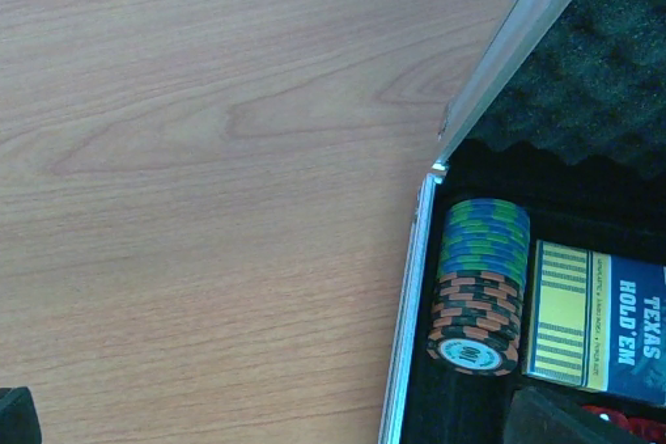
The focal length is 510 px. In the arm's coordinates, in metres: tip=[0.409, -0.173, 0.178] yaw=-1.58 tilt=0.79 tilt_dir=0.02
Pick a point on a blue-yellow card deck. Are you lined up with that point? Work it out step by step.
Blue-yellow card deck: at (609, 314)
Spot straight below the gripper: (282, 425)
Gap right in the image ≈ 0.151 m
Gap up in the image ≈ 0.047 m
Image right, in the arm's axes = (cos(yaw), sin(yaw)) = (cos(-1.58), sin(-1.58)) = (-0.009, -1.000)
Image up, in the arm's axes = (-sin(yaw), cos(yaw)) = (1.000, -0.009)
Move = gap right × image right + gap up × image up = 0.151 × (-0.009, -1.000) + 0.047 × (1.000, -0.009) = (0.046, -0.151) m
Target = tip + move = (0.409, -0.173) + (0.046, -0.151) = (0.455, -0.324) m
Length of the move = √(0.046² + (-0.151)²) = 0.158 m
Lined up (within 0.02 m)? 0.158 ≥ 0.02, so no
